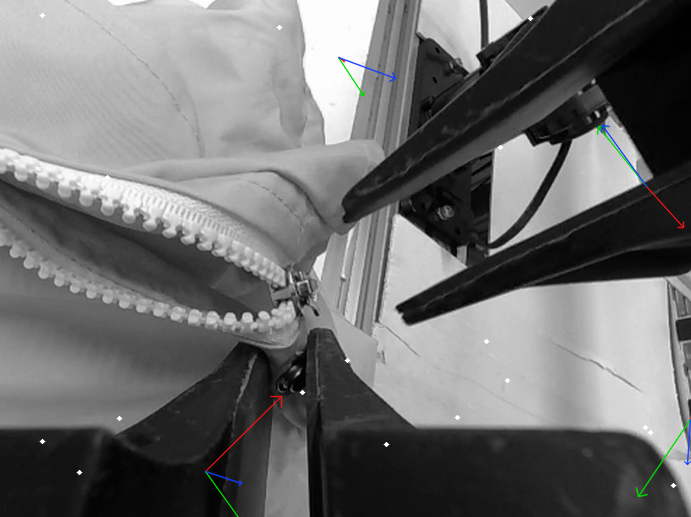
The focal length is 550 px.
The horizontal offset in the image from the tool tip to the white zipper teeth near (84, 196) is 3.3 cm left.
